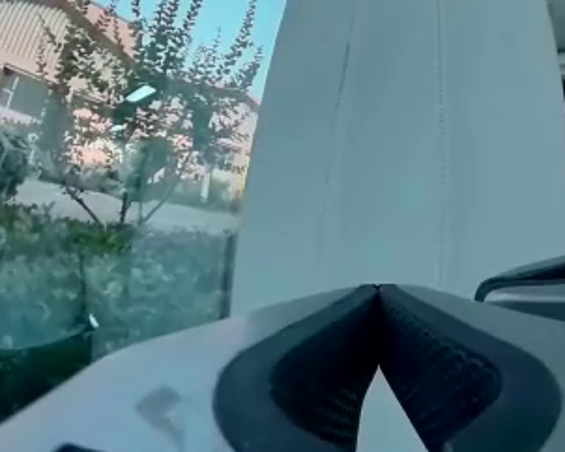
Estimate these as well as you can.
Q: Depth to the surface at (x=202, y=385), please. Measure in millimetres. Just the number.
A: 64
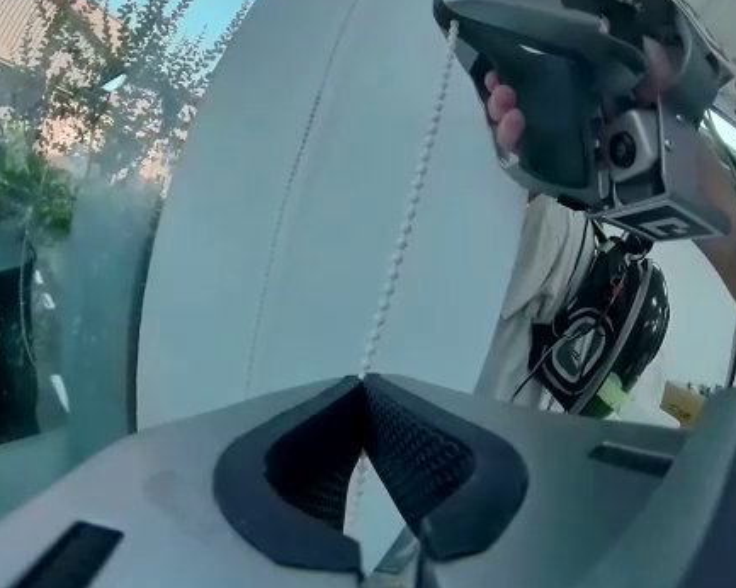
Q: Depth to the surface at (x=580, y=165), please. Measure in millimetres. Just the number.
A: 111
